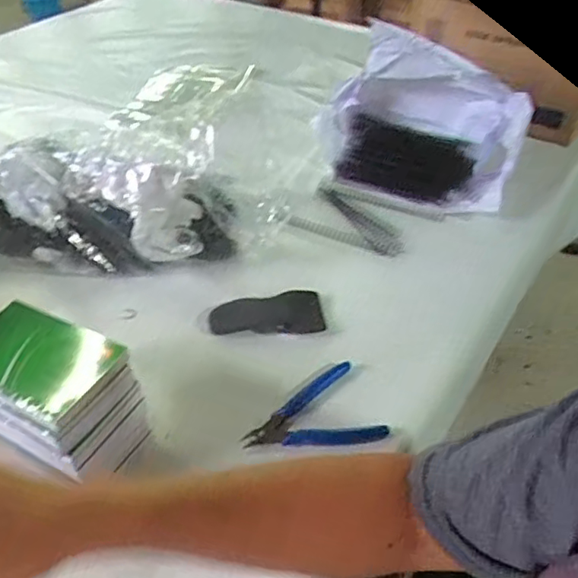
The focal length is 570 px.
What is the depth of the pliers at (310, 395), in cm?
51.8
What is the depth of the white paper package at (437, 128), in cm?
75.2
